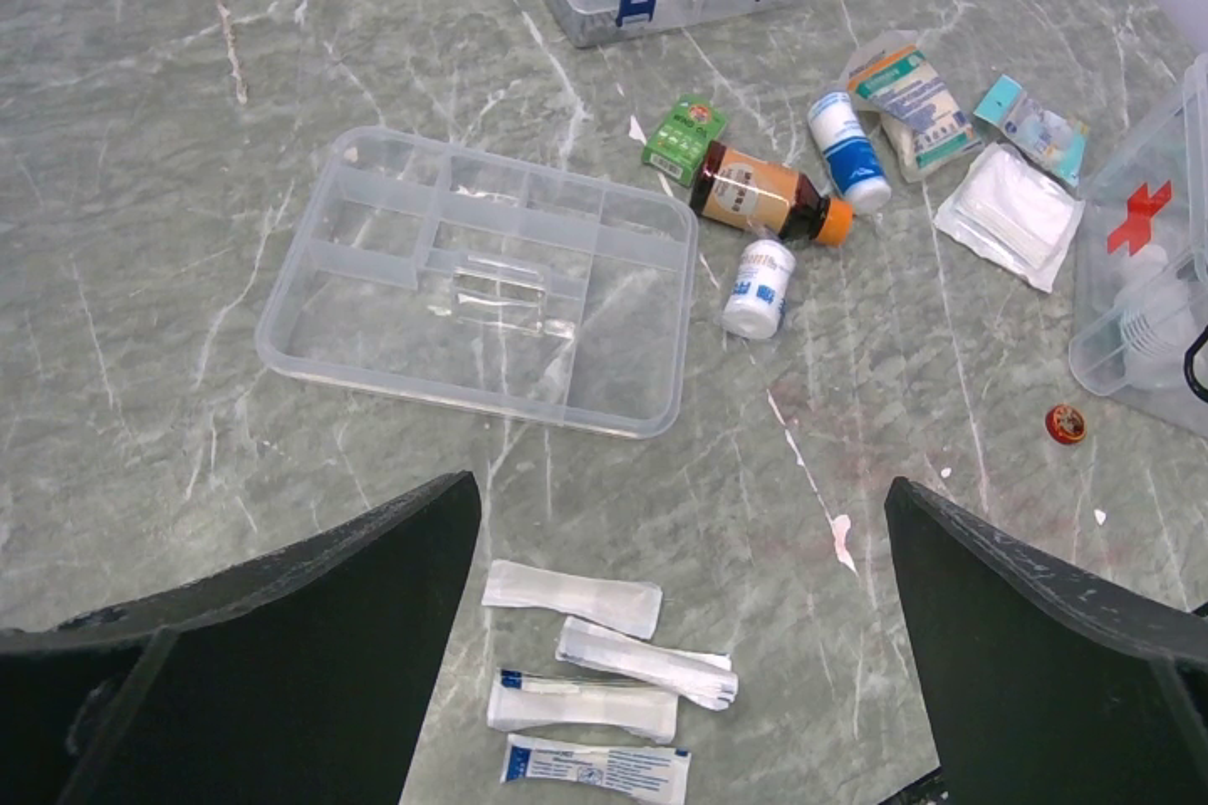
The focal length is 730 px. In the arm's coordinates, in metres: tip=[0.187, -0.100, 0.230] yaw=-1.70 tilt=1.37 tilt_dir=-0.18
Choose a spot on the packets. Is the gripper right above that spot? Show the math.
Packets: at (588, 705)
Going straight down, the gripper lands at: (578, 644)
Offset right in the picture ≈ 0.007 m
Offset up in the picture ≈ -0.024 m
Picture right, in the arm's axes = (cos(yaw), sin(yaw)) = (cos(-1.70), sin(-1.70)) = (-0.129, -0.992)
Picture up, in the arm's axes = (-sin(yaw), cos(yaw)) = (0.992, -0.129)
Move = offset right * picture right + offset up * picture up = 0.007 * (-0.129, -0.992) + (-0.024) * (0.992, -0.129) = (-0.025, -0.004) m
New position = tip + move = (0.187, -0.100) + (-0.025, -0.004) = (0.162, -0.104) m
Distance to move = sqrt((-0.025)^2 + (-0.004)^2) = 0.025 m
Lined up (within 0.02 m)? 0.025 >= 0.02, so no
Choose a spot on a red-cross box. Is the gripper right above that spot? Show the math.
Red-cross box: at (1116, 319)
Going straight down, the gripper lands at: (578, 644)
Offset right in the picture ≈ 0.324 m
Offset up in the picture ≈ 0.214 m
Picture right, in the arm's axes = (cos(yaw), sin(yaw)) = (cos(-1.70), sin(-1.70)) = (-0.129, -0.992)
Picture up, in the arm's axes = (-sin(yaw), cos(yaw)) = (0.992, -0.129)
Move = offset right * picture right + offset up * picture up = 0.324 * (-0.129, -0.992) + 0.214 * (0.992, -0.129) = (0.170, -0.349) m
New position = tip + move = (0.187, -0.100) + (0.170, -0.349) = (0.357, -0.449) m
Distance to move = sqrt(0.170^2 + (-0.349)^2) = 0.388 m
Lined up (within 0.02 m)? 0.388 >= 0.02, so no
